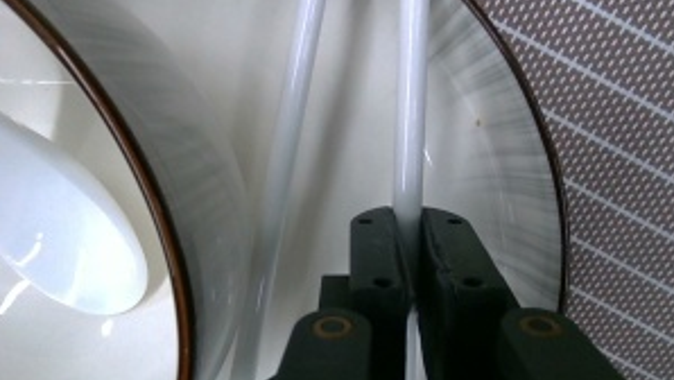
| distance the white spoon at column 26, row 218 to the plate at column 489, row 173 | 4.7 inches |
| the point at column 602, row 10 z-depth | 4.5 inches |
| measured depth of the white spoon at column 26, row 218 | 5.1 inches |
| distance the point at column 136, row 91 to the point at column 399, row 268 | 1.9 inches |
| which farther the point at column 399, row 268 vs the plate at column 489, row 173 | the plate at column 489, row 173 |
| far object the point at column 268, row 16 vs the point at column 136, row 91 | the point at column 268, row 16 |
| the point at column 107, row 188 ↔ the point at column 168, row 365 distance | 2.0 inches |
